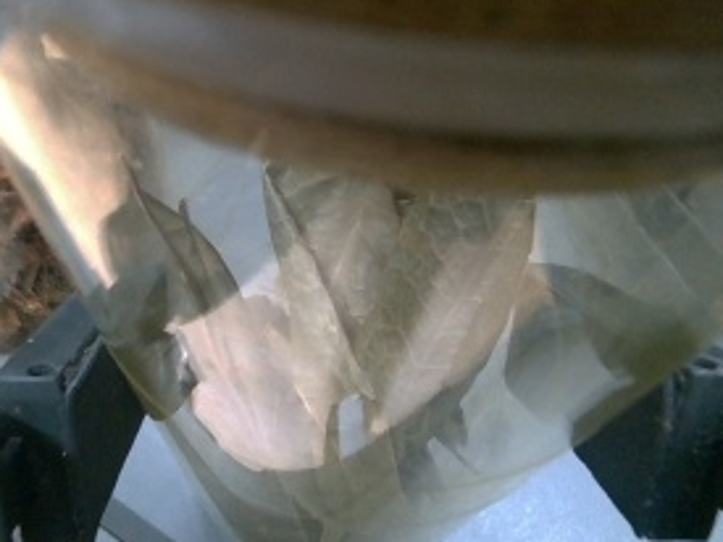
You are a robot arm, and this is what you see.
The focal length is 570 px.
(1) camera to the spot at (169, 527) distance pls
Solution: roughly 14.6 cm
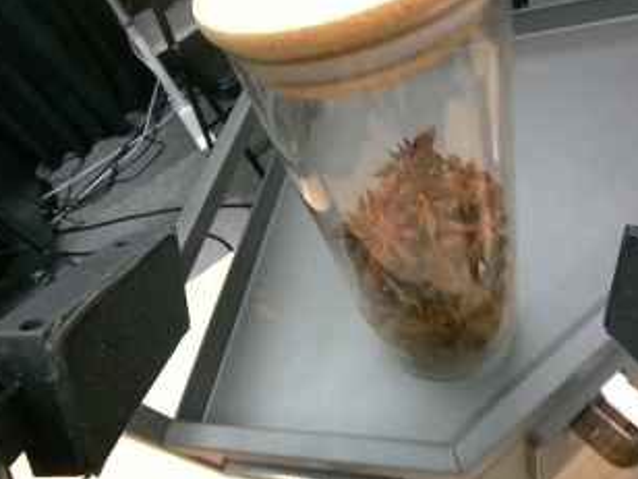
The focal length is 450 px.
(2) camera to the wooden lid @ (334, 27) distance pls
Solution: roughly 8.1 cm
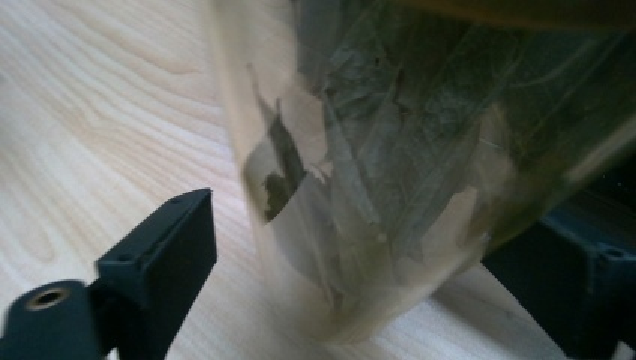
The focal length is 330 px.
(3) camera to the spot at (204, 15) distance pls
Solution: roughly 25.9 cm
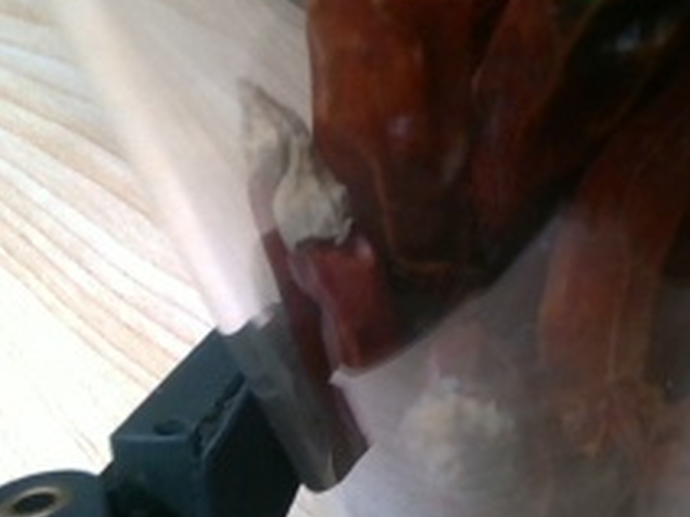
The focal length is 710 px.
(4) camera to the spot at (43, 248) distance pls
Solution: roughly 19.4 cm
